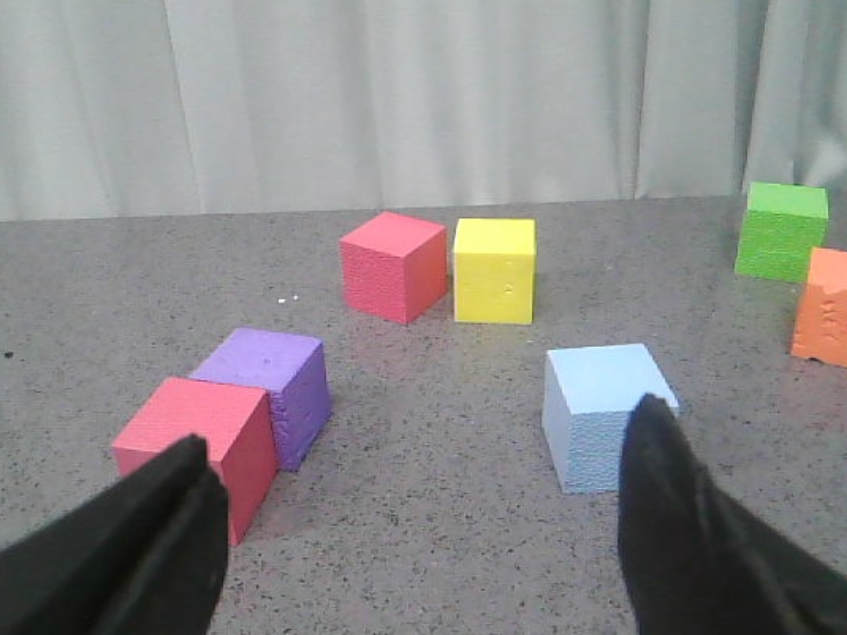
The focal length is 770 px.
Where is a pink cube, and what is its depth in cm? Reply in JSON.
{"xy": [391, 255], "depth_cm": 57.5}
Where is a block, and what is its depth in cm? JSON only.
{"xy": [594, 385], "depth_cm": 43.2}
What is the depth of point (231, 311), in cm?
62.9
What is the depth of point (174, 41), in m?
0.71
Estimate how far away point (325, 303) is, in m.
0.64
